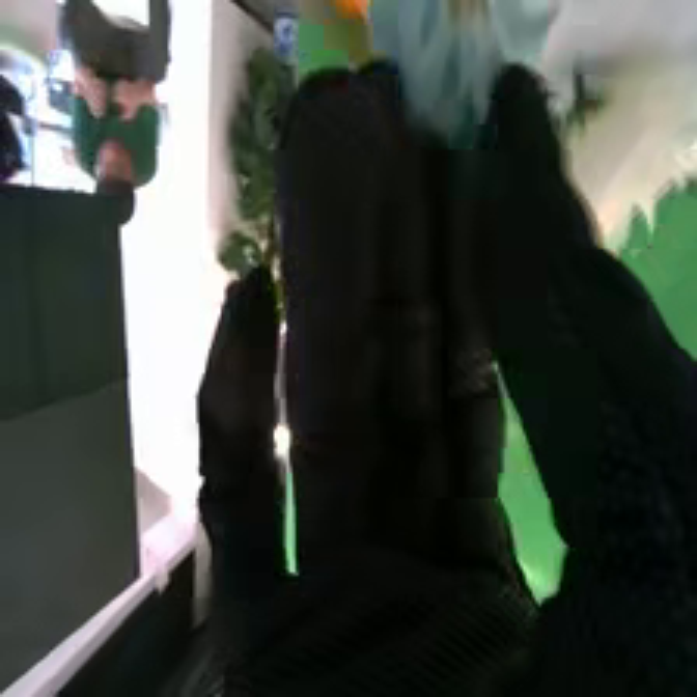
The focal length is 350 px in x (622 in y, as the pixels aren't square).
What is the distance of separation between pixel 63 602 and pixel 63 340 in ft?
0.63

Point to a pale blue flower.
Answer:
(437, 63)

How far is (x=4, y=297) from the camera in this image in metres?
0.37

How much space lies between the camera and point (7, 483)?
0.39 m

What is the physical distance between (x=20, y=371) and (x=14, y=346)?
0.02 m

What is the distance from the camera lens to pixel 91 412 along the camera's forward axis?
456mm

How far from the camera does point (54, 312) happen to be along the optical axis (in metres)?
0.41

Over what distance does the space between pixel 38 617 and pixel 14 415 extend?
14.8cm

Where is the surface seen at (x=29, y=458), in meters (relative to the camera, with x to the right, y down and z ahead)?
(-0.374, 0.074, 0.404)

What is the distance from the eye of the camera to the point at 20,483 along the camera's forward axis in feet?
1.31

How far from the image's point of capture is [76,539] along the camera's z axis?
1.499ft

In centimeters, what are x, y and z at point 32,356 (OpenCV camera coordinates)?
(-36.6, 0.7, 39.9)

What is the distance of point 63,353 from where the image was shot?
426 millimetres

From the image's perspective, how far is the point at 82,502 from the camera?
45.9 cm

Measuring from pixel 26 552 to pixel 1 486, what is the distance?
0.06 meters
